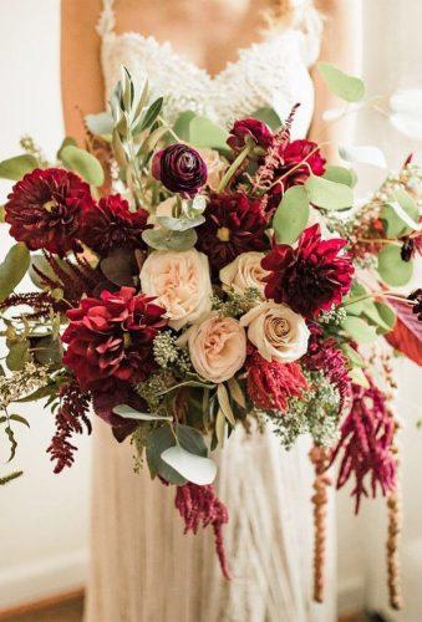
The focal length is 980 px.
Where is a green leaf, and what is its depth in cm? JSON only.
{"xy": [291, 215], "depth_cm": 96.5}
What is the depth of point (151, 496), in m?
1.322
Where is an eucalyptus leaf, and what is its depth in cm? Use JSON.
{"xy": [137, 414], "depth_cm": 93.5}
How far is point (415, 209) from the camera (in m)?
1.074
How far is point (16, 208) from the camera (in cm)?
99.5
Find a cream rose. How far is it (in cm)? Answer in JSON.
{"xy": [178, 284], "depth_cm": 97.0}
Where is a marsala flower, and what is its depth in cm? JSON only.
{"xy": [112, 337], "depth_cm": 91.4}
